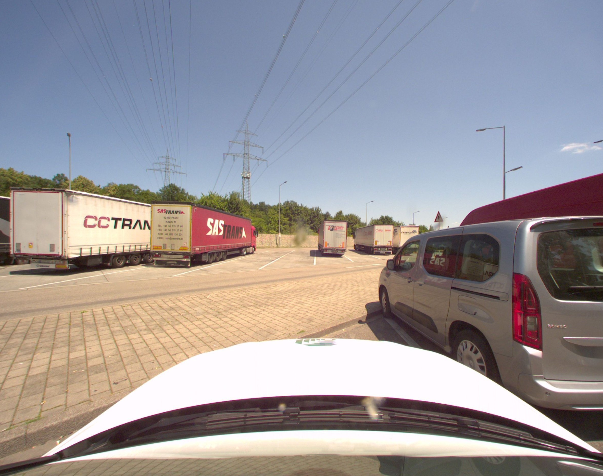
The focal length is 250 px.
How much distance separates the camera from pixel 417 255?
3680 mm

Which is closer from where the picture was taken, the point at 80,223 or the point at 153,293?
the point at 153,293

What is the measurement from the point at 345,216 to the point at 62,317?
68244 mm

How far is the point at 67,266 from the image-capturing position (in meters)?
12.1

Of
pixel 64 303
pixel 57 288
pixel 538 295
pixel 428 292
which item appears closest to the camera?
pixel 538 295

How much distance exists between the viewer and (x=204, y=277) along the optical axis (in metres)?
12.1

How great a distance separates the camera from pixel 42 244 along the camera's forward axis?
1204 centimetres

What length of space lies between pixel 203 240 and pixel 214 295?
11180mm

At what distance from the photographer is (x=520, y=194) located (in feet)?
15.9

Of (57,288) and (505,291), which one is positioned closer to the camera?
(505,291)

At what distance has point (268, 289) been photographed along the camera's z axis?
7.71 meters

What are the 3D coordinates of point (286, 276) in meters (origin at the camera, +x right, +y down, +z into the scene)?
(-0.69, 1.79, 11.78)

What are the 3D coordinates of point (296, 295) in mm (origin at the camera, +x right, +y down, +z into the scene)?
(-123, 1542, 6622)

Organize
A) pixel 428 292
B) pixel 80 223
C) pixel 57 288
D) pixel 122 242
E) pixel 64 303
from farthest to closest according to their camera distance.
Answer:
pixel 122 242 > pixel 80 223 > pixel 57 288 > pixel 64 303 > pixel 428 292

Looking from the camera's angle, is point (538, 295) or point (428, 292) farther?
point (428, 292)

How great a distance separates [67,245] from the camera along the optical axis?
12.1 meters

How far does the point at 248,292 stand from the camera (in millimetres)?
7236

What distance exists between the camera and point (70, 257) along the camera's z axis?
1219 cm

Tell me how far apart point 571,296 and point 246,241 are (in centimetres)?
2616

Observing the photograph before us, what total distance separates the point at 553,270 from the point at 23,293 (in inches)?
513

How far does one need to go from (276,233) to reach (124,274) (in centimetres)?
3838

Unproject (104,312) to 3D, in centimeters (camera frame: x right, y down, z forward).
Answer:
(-398, 150, 517)

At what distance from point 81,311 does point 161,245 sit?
11.1 m
